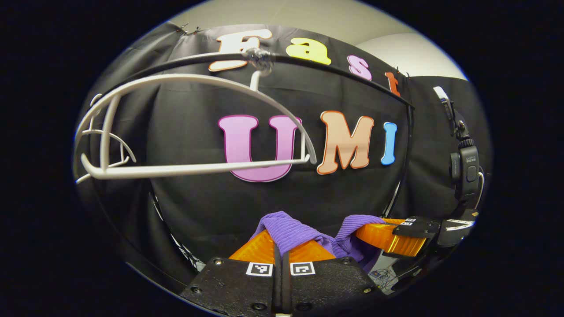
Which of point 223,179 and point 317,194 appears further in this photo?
point 317,194

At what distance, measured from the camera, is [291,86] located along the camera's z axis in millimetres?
471

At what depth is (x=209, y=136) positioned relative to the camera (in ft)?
1.525

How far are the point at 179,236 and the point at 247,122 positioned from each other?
679 millimetres

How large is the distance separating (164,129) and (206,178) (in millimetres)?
282

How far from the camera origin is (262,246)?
9.3 cm

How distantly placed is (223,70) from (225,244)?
86.9cm

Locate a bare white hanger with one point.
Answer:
(198,128)

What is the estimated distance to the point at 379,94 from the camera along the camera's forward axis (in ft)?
1.905

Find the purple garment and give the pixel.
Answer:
(291, 230)

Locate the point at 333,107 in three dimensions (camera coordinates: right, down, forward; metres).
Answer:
(0.215, -0.259, 0.520)

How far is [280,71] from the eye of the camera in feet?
1.483

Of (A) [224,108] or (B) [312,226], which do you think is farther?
(B) [312,226]

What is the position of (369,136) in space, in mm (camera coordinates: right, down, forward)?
(415, -138, 572)

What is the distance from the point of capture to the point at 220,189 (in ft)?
1.603

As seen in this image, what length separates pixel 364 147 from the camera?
1.901ft

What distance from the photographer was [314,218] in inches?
24.13

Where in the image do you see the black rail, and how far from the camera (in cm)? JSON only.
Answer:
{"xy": [335, 71], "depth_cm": 17.7}

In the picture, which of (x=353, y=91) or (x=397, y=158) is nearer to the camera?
(x=353, y=91)

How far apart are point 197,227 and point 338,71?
745 millimetres
